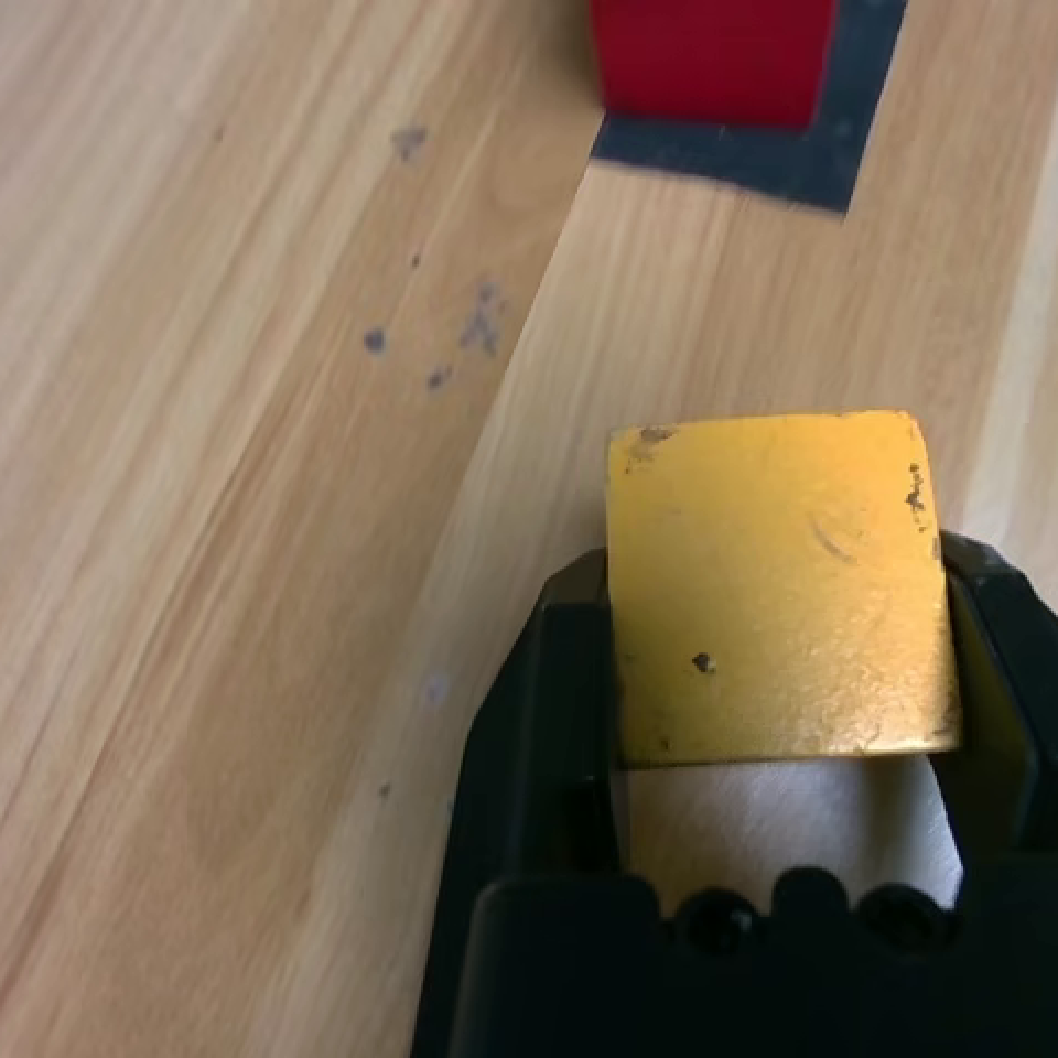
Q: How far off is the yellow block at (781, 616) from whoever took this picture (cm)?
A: 10.0 cm
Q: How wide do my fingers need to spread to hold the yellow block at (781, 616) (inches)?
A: 1.5 in
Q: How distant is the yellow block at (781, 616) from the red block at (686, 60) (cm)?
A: 10.7 cm
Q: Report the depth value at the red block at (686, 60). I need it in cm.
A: 15.3 cm
